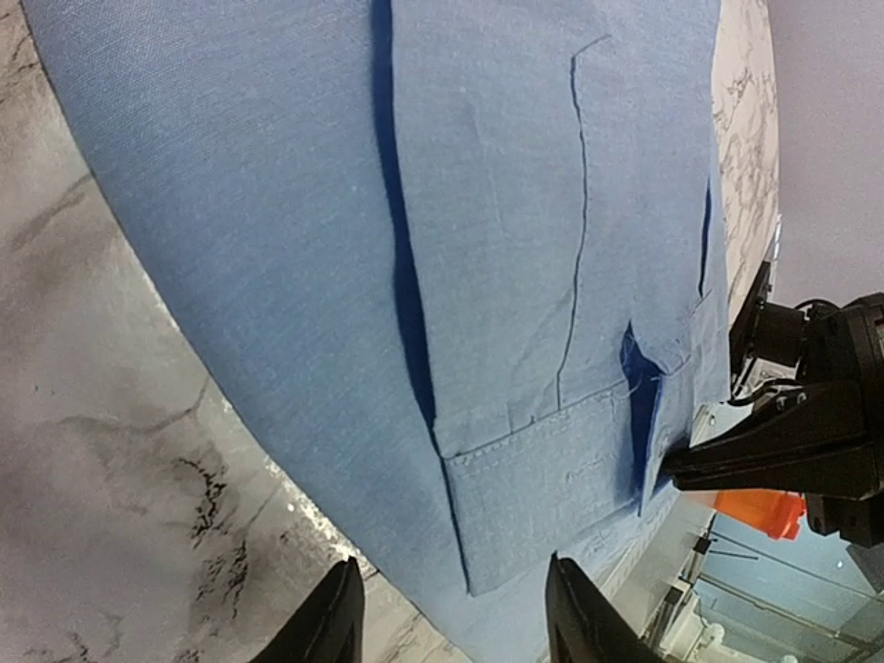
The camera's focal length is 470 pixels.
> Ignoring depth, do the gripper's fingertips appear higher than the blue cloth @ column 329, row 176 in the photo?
no
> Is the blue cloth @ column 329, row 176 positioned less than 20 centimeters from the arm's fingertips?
yes
